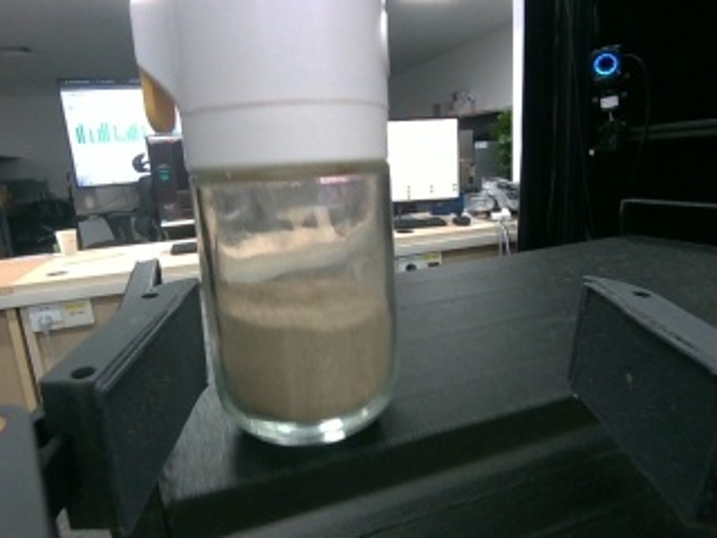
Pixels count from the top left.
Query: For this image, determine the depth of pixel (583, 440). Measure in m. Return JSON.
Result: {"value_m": 0.16}
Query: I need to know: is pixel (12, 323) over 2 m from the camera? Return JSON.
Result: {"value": false}
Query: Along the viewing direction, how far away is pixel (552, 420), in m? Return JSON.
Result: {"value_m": 0.16}
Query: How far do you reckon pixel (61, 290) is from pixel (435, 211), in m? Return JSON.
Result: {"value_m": 1.35}
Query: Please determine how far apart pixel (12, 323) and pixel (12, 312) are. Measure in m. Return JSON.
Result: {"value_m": 0.03}
